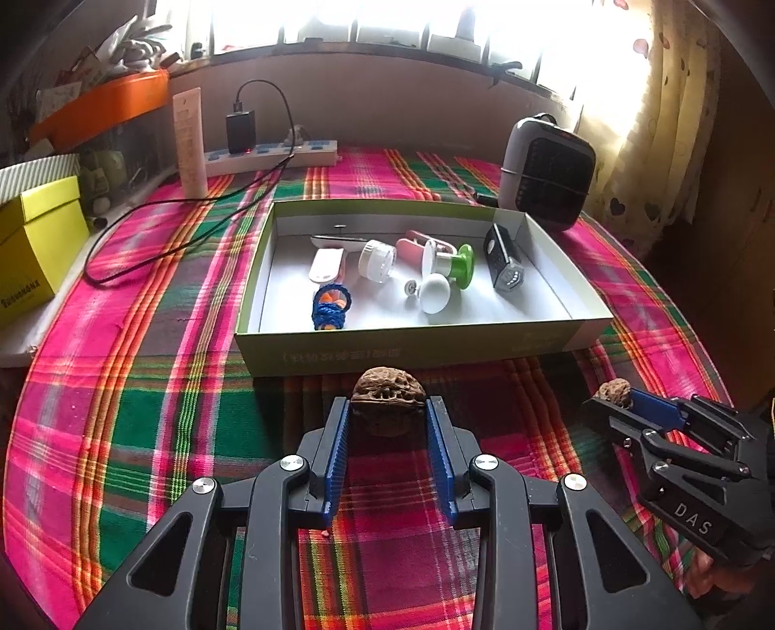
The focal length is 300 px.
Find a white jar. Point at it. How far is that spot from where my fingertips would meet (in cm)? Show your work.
Where the fingertips would meet: at (386, 406), depth ≈ 13.1 cm
White jar: at (378, 259), depth ≈ 19.6 cm
Ahead = object depth − fingertip depth = 19.6 − 13.1 = 6.5 cm
Right of the fingertips ≈ -0.6 cm
Down from the fingertips ≈ -8.1 cm
Straight-line distance = √(ahead² + right² + down²) = √(6.5² + (-0.6)² + (-8.1)²) = 10.4 cm
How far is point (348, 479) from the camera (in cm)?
12.4
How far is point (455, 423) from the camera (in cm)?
14.8
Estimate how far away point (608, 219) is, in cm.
60.2
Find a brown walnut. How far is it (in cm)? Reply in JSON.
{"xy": [388, 395], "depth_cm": 11.4}
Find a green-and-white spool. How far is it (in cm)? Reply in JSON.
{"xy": [453, 264], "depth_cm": 20.1}
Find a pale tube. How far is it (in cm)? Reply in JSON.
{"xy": [190, 141], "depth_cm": 23.9}
